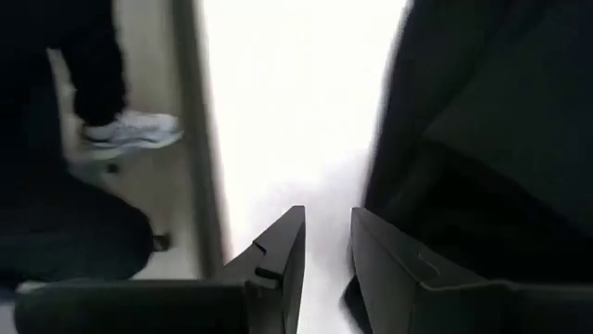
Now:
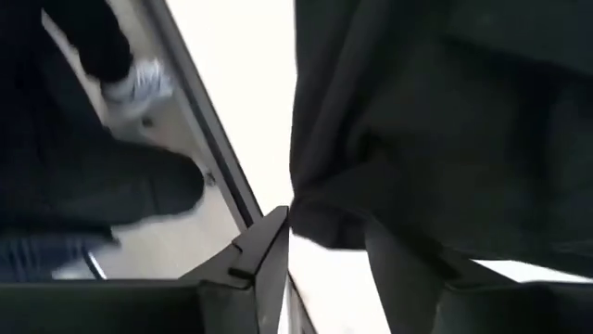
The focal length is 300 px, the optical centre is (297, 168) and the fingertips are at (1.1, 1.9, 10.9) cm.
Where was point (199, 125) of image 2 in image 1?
[192, 184]
